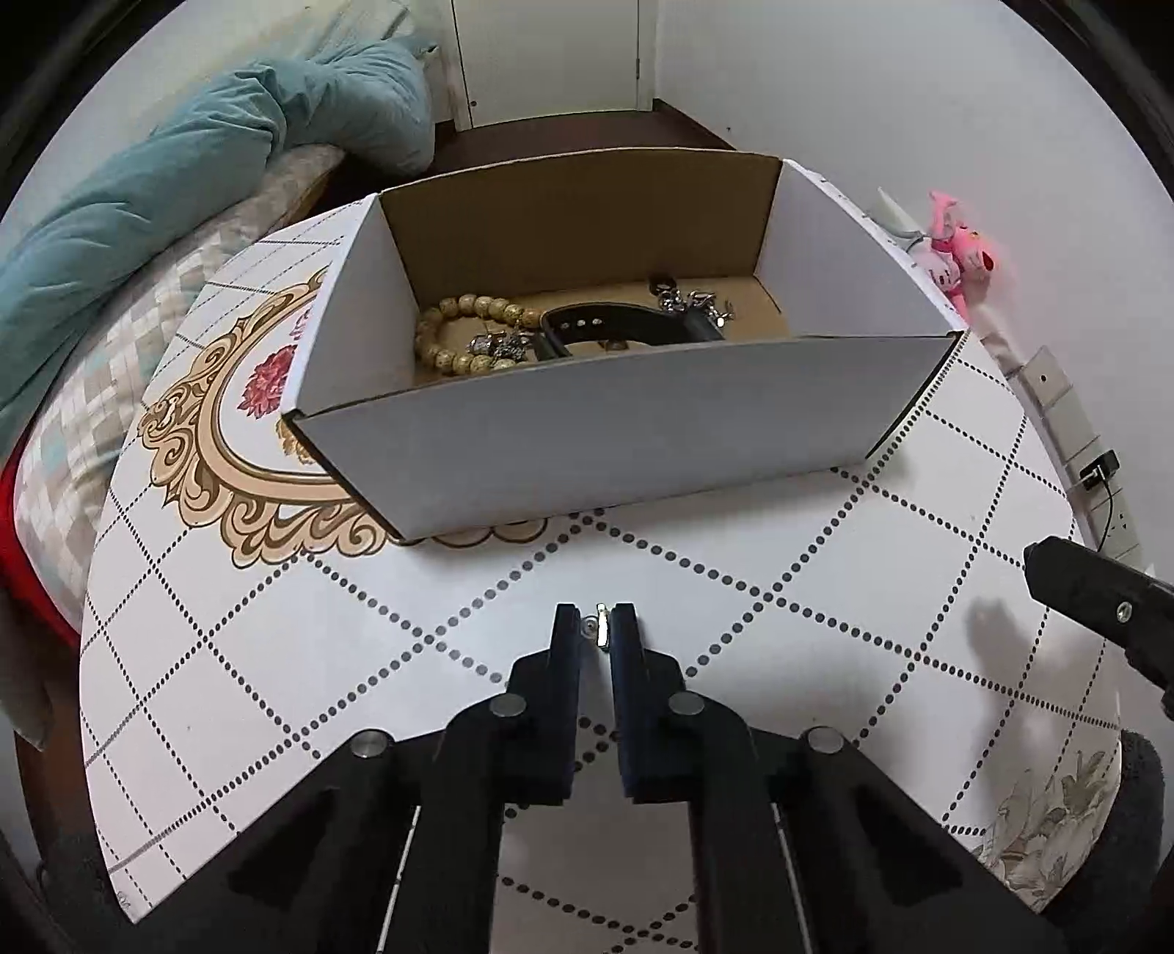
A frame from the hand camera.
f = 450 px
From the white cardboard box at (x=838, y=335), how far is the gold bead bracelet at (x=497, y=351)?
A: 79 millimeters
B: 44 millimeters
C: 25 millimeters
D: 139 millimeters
D
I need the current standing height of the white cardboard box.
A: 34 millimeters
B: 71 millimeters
B
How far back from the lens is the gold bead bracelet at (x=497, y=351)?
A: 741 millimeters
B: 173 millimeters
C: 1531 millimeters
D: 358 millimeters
B
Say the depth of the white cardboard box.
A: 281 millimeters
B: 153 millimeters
B
